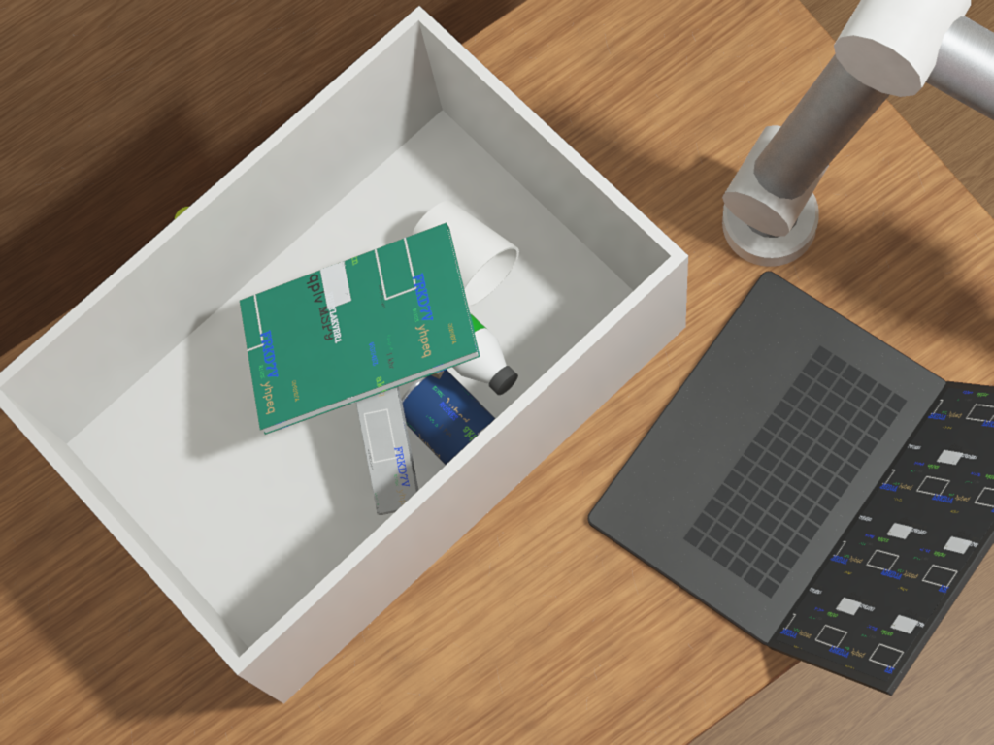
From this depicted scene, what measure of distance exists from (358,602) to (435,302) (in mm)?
318

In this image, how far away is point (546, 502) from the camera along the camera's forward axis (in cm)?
195.9

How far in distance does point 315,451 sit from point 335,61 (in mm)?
907

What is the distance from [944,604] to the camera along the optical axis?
1703 millimetres

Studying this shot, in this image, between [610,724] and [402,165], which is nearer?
[610,724]

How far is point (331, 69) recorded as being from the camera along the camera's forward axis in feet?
8.938

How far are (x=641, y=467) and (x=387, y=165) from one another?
0.466 m

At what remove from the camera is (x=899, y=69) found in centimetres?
146.8

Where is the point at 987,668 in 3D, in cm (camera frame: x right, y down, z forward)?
(71.3, 43.1, 262.3)

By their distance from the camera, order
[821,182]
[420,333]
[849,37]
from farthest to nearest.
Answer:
[821,182], [420,333], [849,37]

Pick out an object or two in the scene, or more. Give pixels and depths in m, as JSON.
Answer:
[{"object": "can", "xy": [444, 414], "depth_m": 1.919}, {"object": "cup", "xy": [474, 249], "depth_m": 1.958}]

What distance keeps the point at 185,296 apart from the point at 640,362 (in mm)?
502

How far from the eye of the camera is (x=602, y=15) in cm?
213.0

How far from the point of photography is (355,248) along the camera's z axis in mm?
2065

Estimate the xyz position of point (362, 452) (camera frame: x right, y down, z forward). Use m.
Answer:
(-0.148, 0.088, 1.991)

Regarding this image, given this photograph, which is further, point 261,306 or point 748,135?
point 748,135

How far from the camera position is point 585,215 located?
1946 mm

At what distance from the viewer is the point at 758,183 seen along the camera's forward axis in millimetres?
1877
